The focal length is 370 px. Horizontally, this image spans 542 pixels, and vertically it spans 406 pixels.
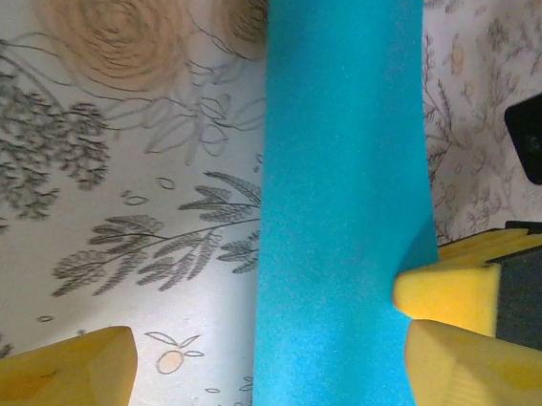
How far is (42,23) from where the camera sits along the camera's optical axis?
0.090 metres

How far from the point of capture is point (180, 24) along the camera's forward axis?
4.29 inches

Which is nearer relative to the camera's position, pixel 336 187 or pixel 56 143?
pixel 56 143

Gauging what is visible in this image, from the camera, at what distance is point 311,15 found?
4.91 inches

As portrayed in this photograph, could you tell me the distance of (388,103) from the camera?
0.470 ft

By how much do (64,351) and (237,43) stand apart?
9.9cm

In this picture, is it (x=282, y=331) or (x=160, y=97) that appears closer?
(x=160, y=97)

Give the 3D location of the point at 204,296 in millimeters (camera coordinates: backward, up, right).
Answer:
(-124, -31, -22)

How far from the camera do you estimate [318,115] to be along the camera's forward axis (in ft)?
0.428

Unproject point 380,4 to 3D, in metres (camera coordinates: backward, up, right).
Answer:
(-0.135, 0.072, 0.040)

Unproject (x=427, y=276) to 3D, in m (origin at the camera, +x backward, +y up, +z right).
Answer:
(-0.146, -0.029, 0.061)

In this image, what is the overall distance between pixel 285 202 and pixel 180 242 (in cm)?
3.9

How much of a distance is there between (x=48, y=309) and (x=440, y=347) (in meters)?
0.097

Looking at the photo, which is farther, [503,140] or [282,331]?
[503,140]

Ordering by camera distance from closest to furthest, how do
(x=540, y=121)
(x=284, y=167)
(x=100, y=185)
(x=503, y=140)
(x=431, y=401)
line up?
(x=431, y=401) < (x=100, y=185) < (x=284, y=167) < (x=540, y=121) < (x=503, y=140)

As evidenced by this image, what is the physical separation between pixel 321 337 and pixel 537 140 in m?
0.135

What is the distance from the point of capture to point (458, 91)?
19.2 centimetres

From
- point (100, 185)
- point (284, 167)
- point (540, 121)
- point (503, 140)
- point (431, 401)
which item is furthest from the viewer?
point (503, 140)

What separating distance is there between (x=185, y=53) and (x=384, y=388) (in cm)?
15.3

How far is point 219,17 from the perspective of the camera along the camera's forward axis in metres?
0.116

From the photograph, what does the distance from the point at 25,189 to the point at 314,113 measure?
0.296ft

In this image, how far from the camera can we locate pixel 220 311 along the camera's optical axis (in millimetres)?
128

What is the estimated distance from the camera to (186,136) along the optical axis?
4.50 inches
